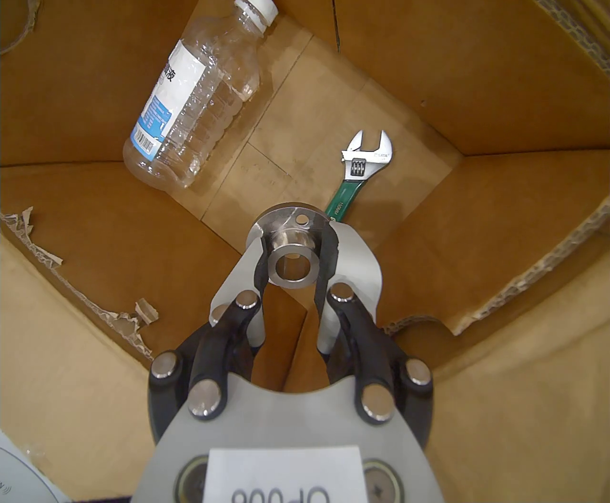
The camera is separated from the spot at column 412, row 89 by 6.2 inches.
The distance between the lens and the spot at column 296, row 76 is 8.0 inches.
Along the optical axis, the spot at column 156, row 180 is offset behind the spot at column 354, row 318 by 5.2 inches.
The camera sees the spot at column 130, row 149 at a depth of 7.8 inches.
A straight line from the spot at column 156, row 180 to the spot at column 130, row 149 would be 1.3 inches long.
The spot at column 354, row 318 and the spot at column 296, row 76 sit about 8.7 inches from each other.
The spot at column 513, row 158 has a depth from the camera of 4.9 inches.
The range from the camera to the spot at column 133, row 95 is 8.6 inches.
